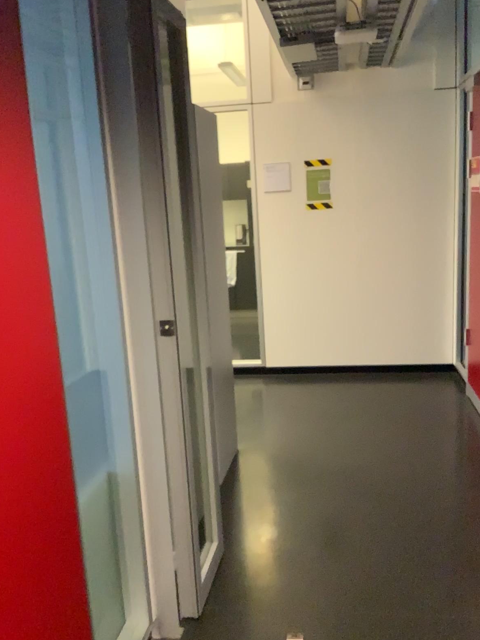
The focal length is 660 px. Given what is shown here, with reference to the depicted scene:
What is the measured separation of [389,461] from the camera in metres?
3.54

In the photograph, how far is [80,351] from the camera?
206 centimetres

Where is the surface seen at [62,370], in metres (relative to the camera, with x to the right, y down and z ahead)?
(-0.55, 0.16, 2.05)

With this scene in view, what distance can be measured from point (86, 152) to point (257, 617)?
1.66 meters

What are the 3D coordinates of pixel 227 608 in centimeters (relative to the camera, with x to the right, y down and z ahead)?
(-5, 104, 235)

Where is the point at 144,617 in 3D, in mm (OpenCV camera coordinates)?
(-324, 1011, 2214)

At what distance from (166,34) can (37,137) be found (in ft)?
1.99

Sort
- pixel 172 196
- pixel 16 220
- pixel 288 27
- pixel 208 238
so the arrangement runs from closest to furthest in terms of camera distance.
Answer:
pixel 16 220, pixel 172 196, pixel 208 238, pixel 288 27

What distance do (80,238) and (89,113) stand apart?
36 cm

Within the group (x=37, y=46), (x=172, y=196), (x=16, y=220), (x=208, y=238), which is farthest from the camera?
(x=208, y=238)

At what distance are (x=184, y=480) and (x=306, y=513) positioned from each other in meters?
0.97

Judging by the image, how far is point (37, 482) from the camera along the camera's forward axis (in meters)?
1.42

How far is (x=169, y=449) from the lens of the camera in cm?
218

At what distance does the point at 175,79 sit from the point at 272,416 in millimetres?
2620

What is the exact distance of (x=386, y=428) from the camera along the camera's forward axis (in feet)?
13.3

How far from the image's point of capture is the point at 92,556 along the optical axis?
2056 mm

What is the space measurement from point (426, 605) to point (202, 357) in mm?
1225

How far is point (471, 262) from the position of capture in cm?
379

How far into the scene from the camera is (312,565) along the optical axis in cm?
258

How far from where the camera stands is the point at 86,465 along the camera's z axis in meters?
2.10

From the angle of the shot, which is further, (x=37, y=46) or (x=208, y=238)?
(x=208, y=238)
